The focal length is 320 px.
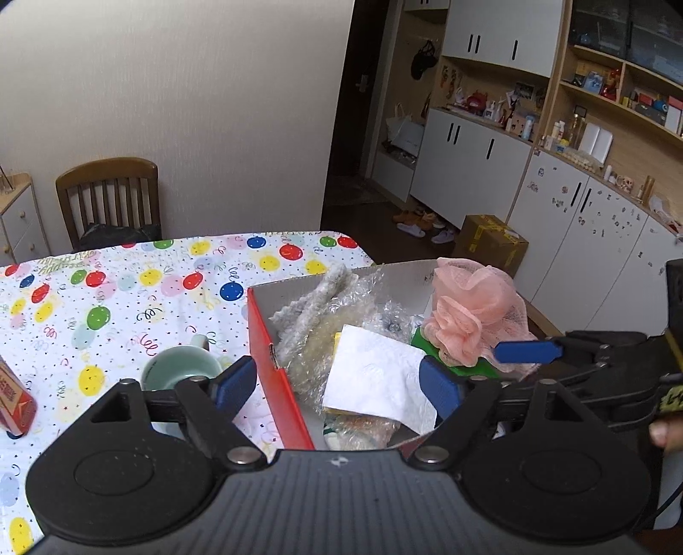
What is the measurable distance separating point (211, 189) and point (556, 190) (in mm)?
1706

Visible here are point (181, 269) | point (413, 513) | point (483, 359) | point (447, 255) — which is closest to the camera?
point (413, 513)

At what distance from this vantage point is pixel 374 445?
0.791ft

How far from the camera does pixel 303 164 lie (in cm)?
124.9

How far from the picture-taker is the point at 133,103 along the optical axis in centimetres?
79.1

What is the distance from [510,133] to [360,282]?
1.94m

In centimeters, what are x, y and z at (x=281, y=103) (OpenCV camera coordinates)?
(-21.2, -67.7, 104.7)

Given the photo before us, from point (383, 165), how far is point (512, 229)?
1476mm

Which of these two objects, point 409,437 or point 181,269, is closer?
point 409,437

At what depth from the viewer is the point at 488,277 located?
10.41 inches

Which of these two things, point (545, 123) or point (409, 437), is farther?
point (545, 123)

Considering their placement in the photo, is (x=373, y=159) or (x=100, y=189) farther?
(x=373, y=159)

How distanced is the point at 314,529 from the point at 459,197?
7.522ft

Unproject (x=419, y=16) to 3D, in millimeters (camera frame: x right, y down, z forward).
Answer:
(710, -2358, 1998)

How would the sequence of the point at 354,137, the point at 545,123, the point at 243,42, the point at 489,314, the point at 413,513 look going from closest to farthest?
the point at 413,513 < the point at 489,314 < the point at 243,42 < the point at 545,123 < the point at 354,137

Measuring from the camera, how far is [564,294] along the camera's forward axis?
1.45 metres

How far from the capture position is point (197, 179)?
108.0 centimetres

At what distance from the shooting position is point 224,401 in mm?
100

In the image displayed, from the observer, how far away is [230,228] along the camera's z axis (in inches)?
49.92

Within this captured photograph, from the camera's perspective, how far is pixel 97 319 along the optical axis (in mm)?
367

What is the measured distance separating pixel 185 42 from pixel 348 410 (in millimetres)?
1161

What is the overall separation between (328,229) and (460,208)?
935 mm

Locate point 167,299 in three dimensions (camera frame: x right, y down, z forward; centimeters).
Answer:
(-25.4, 2.3, 42.7)
